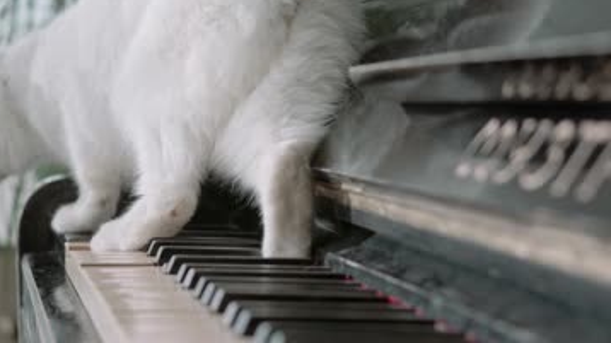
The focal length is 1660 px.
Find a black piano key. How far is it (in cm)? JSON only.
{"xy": [321, 314], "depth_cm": 72.9}
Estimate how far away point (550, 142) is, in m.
0.696
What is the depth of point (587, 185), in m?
0.657
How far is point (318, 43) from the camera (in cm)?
97.3
